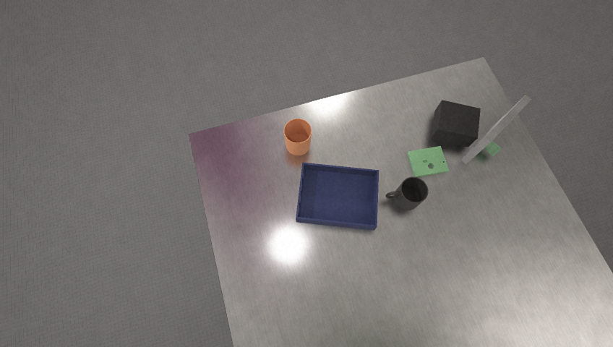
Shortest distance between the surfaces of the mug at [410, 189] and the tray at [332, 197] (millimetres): 24
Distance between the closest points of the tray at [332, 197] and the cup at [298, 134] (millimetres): 44
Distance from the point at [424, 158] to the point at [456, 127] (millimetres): 141
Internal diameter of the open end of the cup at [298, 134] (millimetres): 84
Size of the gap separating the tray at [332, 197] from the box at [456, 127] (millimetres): 240
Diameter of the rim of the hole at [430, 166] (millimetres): 20
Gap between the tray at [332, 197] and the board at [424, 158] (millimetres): 125
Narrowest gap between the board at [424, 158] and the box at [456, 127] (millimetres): 26
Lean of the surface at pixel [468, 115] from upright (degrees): 90
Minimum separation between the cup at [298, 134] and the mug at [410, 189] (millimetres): 293
